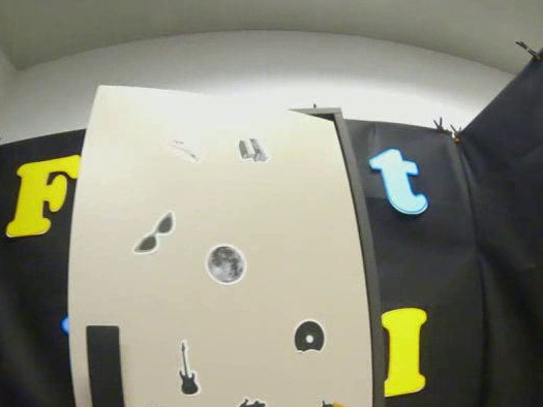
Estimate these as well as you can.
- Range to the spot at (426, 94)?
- 50.0 inches
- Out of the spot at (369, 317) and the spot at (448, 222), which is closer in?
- The spot at (369, 317)
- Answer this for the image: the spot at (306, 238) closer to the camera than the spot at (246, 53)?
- Yes
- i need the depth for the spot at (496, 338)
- 30.3 inches
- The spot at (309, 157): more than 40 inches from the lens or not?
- No
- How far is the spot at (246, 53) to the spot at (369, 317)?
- 52.5 inches
